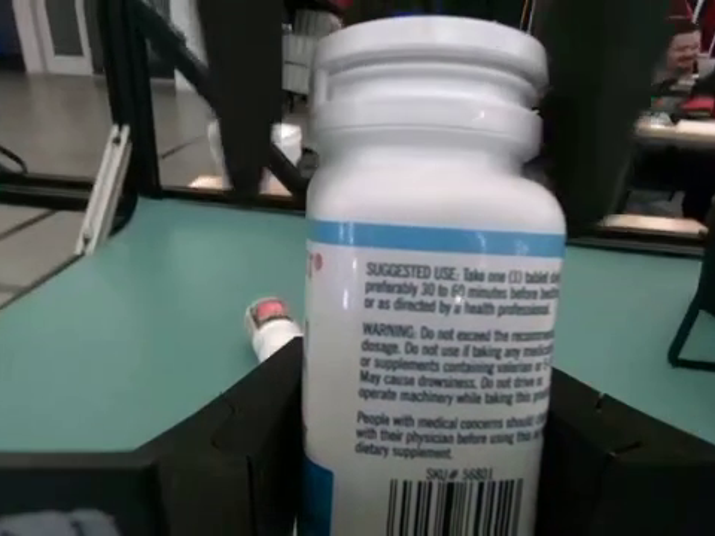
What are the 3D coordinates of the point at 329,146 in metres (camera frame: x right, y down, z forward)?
(-0.004, -0.018, 0.071)

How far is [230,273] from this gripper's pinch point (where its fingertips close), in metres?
0.359

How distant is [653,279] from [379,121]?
537 millimetres

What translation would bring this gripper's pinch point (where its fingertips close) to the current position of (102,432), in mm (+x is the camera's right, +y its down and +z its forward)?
(-154, 76, 161)

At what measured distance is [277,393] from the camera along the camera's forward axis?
75 mm

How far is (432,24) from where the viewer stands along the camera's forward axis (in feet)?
0.210

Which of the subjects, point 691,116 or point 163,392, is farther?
point 691,116

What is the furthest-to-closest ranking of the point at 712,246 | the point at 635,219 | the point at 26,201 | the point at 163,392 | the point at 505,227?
the point at 635,219 → the point at 26,201 → the point at 712,246 → the point at 163,392 → the point at 505,227

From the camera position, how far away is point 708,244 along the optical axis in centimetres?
44.8

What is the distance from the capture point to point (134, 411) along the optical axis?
287 mm

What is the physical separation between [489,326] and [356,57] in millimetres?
41

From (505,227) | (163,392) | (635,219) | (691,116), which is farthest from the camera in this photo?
(691,116)

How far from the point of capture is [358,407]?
0.216 feet

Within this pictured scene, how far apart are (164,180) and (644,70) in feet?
1.967

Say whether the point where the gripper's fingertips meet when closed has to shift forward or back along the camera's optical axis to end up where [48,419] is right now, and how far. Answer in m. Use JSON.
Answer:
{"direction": "forward", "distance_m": 0.166}

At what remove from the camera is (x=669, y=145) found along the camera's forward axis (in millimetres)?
2069

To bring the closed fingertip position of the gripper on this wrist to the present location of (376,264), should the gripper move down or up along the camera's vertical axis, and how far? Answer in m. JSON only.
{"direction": "up", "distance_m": 0.019}

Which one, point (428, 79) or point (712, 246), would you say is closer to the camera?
point (428, 79)

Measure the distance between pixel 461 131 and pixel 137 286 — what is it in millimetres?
405

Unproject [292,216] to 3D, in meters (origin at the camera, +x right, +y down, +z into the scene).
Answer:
(-0.078, -0.061, 0.574)

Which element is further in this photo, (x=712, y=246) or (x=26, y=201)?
(x=26, y=201)

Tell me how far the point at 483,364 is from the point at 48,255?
8.658 feet

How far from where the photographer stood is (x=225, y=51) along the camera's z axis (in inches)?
2.81

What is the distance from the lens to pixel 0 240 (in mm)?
2334

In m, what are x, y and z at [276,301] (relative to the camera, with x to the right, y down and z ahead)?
(-0.059, 0.024, 0.349)

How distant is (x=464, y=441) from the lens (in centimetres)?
6.6

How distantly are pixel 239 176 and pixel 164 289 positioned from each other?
371 millimetres
